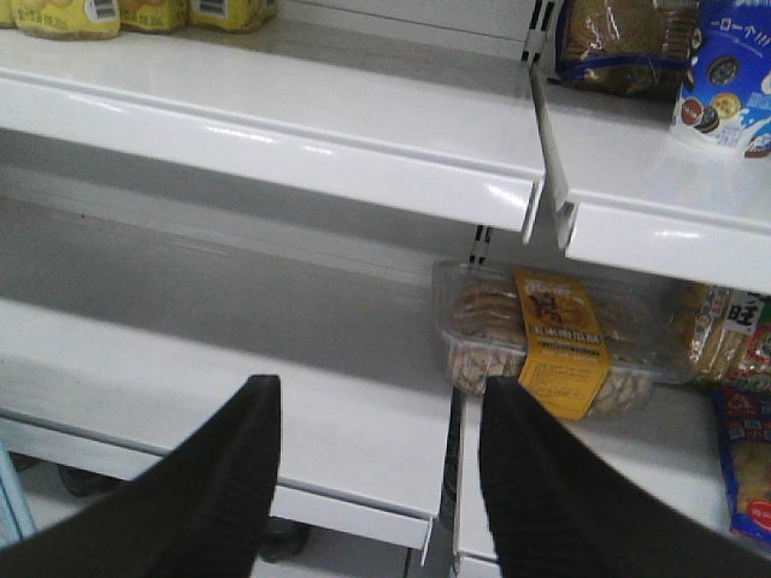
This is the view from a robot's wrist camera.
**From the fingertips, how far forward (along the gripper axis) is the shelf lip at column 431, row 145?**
23.8 centimeters forward.

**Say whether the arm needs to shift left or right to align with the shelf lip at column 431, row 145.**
Confirmed: right.

